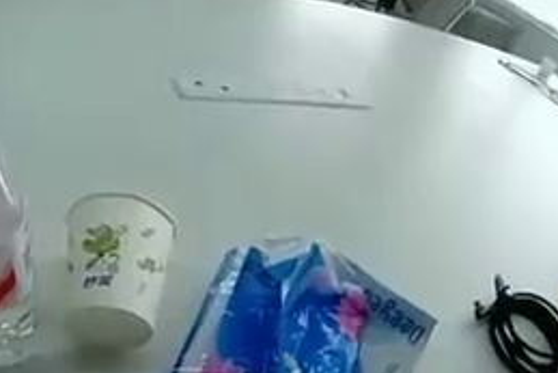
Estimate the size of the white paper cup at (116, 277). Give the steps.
True size: about 9.2 cm
Edge pixels: (112, 345), (123, 194)
Apparent size = sqrt((123 - 112)^2 + (345 - 194)^2) = 151 px
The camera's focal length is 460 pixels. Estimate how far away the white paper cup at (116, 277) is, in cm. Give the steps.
Depth = focal length * true size / apparent size = 460 * 9.2 / 151 = 28.0 cm
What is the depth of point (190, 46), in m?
0.652
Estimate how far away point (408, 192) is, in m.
0.479
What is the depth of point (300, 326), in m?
0.285
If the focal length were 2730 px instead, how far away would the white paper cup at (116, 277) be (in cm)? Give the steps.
Depth = focal length * true size / apparent size = 2730 * 9.2 / 151 = 166.3 cm
